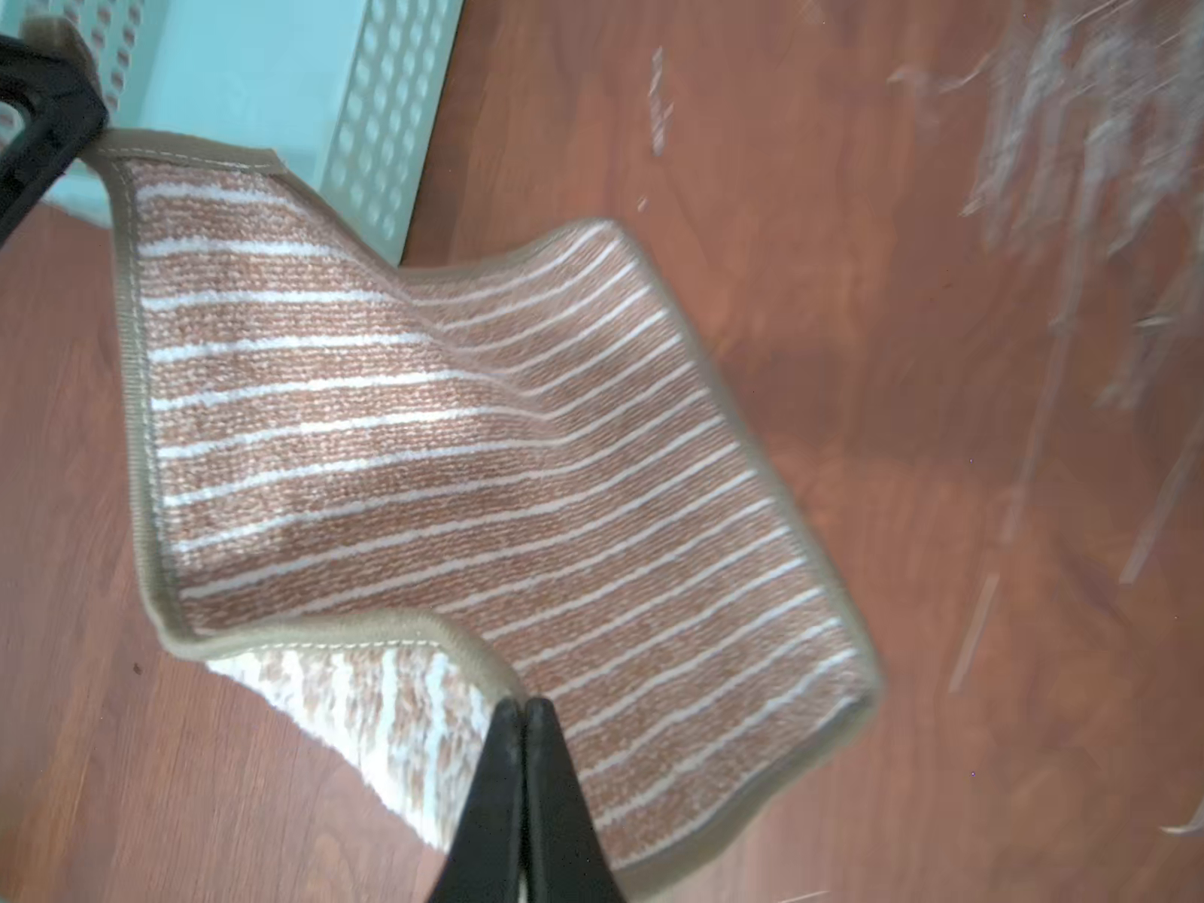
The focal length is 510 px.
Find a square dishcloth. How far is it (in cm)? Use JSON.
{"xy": [456, 469], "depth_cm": 18.2}
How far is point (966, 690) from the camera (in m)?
0.200
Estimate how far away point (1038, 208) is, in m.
0.211
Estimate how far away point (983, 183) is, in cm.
21.8
